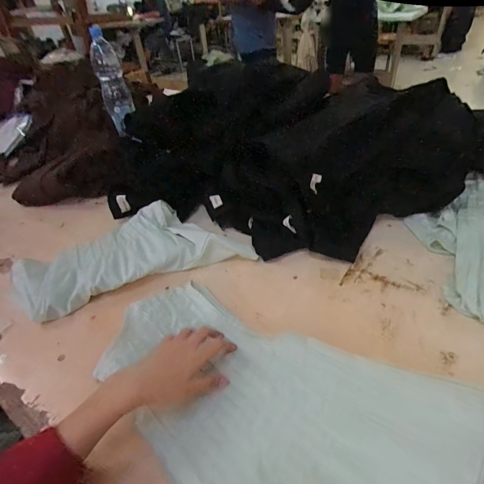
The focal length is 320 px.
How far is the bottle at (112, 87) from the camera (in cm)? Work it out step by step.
Edge pixels: (91, 26), (126, 135)
Physical size: about 36.2 cm
Size in pixels = sqrt((126 - 91)^2 + (135 - 26)^2) = 114 px
Distance = focal length * physical size / size in pixels = 320 * 36.2 / 114 = 101.6 cm
